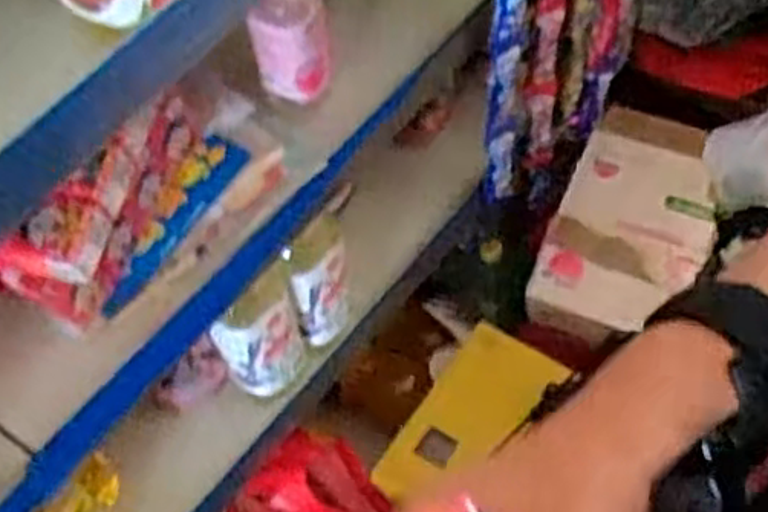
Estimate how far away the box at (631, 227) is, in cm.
116.0
